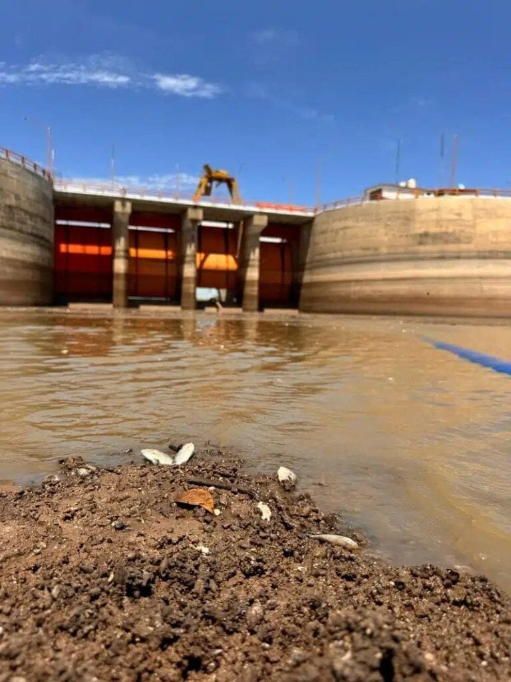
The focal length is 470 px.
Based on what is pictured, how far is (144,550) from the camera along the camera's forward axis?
2.45 meters

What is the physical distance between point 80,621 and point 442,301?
100 ft

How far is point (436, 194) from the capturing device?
3275 cm

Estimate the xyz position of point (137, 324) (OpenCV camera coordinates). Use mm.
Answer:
(-5356, -739, 21484)

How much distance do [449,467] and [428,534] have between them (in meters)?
1.35

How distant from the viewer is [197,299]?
38281 millimetres

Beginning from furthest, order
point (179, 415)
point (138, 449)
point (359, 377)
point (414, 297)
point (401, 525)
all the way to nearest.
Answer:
1. point (414, 297)
2. point (359, 377)
3. point (179, 415)
4. point (138, 449)
5. point (401, 525)

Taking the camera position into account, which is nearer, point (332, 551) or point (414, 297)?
point (332, 551)

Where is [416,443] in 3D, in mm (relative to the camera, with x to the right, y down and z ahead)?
(1631, 1039, 4789)

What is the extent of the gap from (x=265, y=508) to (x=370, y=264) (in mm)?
30755

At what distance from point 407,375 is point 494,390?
1695 millimetres

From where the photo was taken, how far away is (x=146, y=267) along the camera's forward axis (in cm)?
3734

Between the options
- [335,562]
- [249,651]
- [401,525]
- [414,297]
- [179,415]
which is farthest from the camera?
[414,297]

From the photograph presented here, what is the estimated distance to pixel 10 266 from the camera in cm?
2692

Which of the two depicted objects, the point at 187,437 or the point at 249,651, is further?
the point at 187,437

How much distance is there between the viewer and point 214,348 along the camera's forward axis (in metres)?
13.1

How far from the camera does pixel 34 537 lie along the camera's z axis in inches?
101

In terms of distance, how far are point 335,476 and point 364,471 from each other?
304 millimetres

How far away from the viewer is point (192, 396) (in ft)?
22.2

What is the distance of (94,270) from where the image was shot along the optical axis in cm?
3650

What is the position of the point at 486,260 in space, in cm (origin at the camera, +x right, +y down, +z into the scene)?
(1414, -496, 2905)

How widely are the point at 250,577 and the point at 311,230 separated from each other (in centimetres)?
3613

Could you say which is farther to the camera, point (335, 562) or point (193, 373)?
point (193, 373)
